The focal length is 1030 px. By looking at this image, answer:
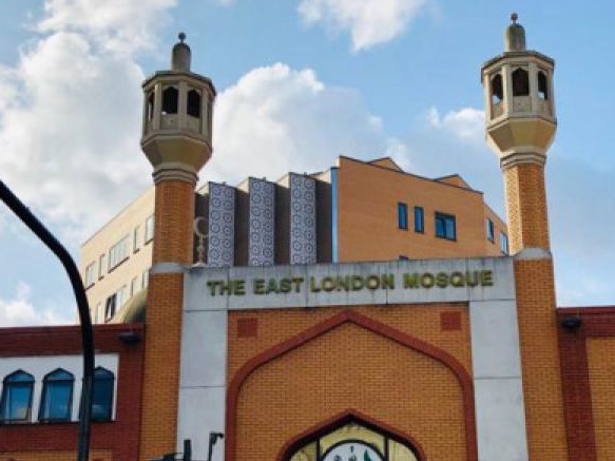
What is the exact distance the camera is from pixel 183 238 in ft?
73.4

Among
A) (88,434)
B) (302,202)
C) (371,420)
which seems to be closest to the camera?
(88,434)

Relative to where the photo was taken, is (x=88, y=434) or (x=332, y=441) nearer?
(x=88, y=434)

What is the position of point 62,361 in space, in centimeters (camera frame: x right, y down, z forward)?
(-505, 271, 2130)

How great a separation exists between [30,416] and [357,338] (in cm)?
684

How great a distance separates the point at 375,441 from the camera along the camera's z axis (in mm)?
20113

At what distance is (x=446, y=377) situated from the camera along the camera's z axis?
20162mm

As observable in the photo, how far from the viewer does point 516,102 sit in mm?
22396

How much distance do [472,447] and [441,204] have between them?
3515cm

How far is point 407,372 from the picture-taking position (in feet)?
66.5

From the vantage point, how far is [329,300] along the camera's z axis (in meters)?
21.0

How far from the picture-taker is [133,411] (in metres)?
20.5

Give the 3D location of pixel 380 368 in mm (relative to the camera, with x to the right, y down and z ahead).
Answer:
(1455, 2764, 20363)

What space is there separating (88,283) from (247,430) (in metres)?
44.0

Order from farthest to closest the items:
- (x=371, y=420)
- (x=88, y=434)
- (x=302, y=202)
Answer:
1. (x=302, y=202)
2. (x=371, y=420)
3. (x=88, y=434)

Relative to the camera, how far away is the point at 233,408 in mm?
20402

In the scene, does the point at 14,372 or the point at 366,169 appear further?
the point at 366,169

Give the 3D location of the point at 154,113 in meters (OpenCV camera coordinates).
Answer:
(-3.43, -2.62, 23.42)

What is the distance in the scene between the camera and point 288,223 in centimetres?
5150

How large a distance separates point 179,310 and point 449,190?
3481cm

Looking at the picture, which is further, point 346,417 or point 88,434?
point 346,417

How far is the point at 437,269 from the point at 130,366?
6.58 m

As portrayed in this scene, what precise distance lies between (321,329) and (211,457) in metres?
3.34
